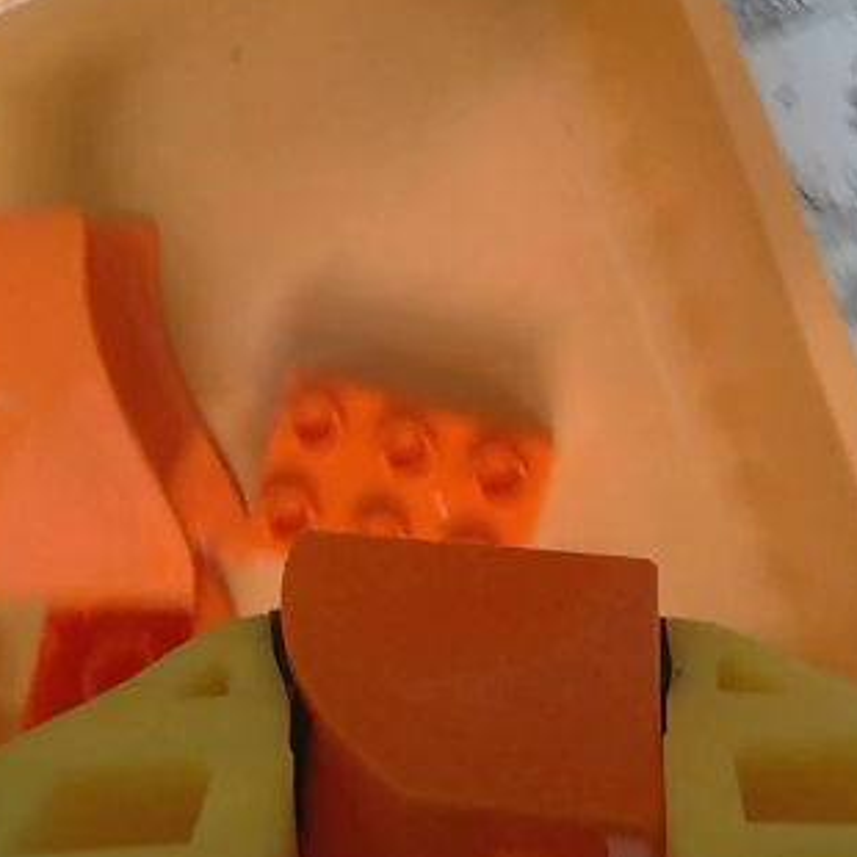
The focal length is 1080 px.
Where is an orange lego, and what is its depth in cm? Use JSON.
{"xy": [479, 681], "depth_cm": 6.9}
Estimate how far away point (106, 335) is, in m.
0.181
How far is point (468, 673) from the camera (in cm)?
7.0
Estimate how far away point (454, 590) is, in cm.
7.8
